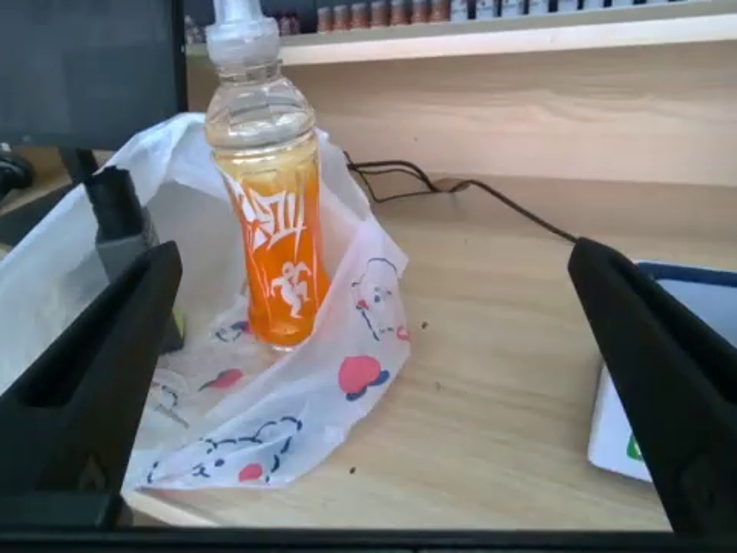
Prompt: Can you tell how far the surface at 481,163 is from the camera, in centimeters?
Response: 61.8 cm

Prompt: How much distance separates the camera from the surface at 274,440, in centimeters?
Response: 27.0 cm

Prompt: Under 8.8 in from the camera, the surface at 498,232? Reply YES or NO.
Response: NO

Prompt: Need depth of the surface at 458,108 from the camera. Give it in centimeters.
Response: 59.0 cm

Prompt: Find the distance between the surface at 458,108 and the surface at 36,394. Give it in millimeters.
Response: 580 mm

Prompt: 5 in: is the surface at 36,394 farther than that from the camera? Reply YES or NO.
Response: NO

